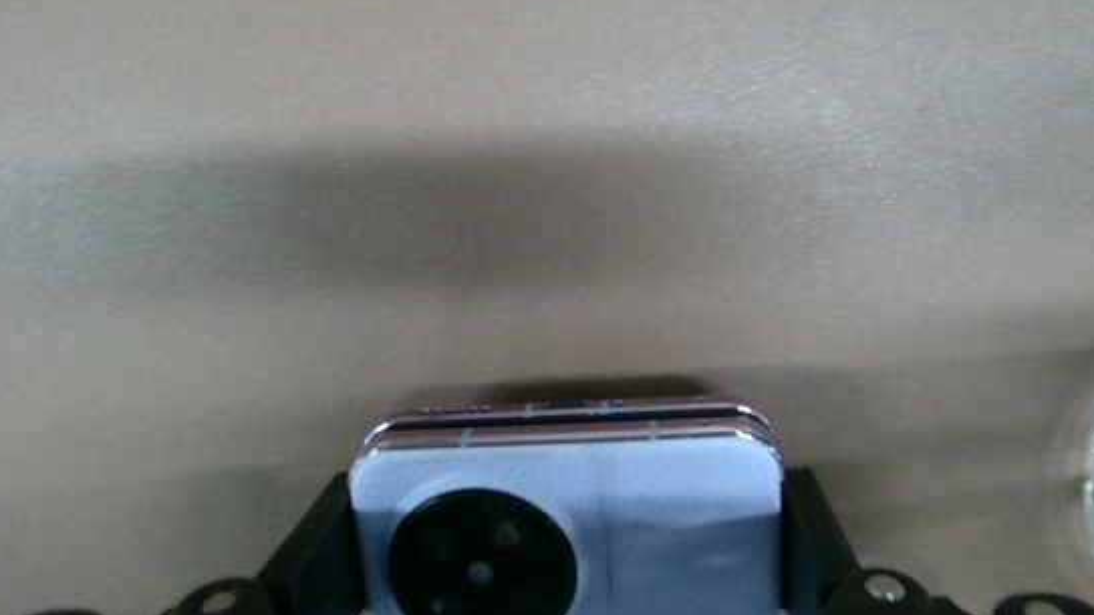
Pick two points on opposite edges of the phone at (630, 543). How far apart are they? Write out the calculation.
Physical span ≈ 7.1 cm
Edges: (361, 543), (780, 543)
Span in pixels = 780 - 361 = 419 px
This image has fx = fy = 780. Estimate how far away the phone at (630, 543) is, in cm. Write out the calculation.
Distance = focal length * physical span / span in pixels = 780 * 7.1 / 419 = 13.2 cm
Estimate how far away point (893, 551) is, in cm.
16.2
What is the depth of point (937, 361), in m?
0.160
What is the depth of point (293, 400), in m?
0.160
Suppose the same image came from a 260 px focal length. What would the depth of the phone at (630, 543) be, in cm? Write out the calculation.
Distance = focal length * physical span / span in pixels = 260 * 7.1 / 419 = 4.4 cm
